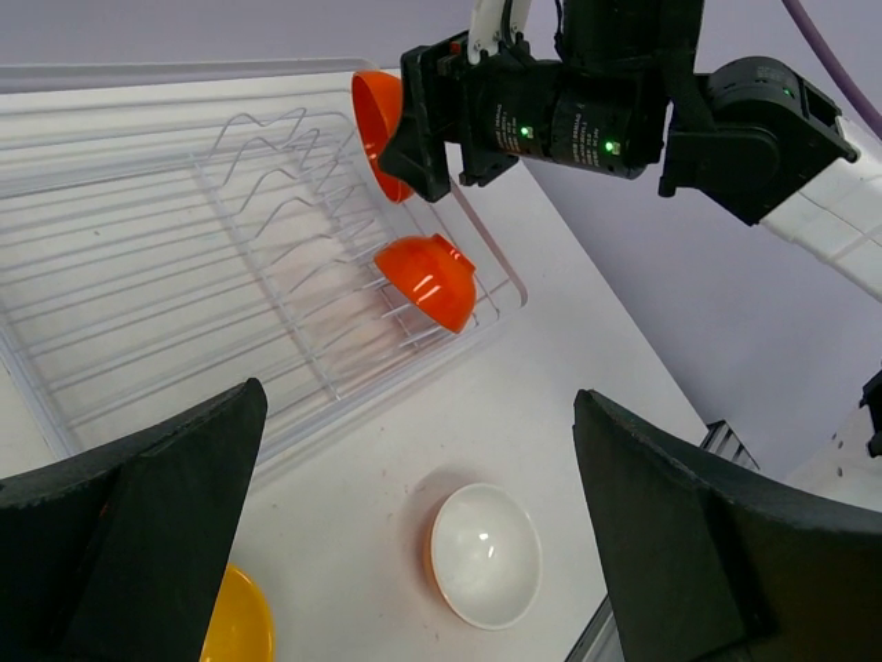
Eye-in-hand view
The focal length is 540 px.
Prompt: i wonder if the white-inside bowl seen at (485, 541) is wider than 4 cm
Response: Yes

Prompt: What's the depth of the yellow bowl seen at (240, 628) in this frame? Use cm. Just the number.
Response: 35.0

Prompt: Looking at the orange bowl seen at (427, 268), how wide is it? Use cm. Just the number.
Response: 9.5

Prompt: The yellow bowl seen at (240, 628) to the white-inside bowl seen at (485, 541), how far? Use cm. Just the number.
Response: 23.6

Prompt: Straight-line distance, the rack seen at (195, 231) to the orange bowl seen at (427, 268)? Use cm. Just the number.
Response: 21.8

